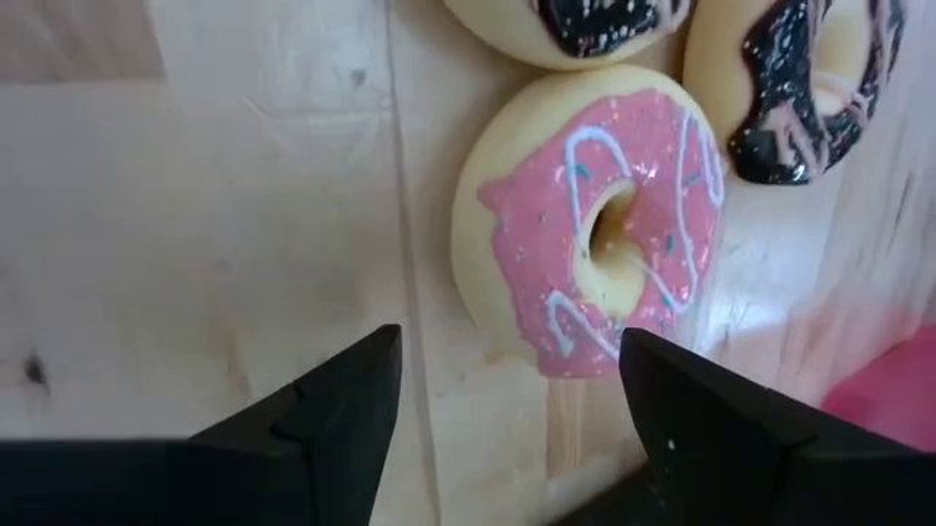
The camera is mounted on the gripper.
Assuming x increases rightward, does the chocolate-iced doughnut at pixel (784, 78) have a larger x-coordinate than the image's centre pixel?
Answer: yes
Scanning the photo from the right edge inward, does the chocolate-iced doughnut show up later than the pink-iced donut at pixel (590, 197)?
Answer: no
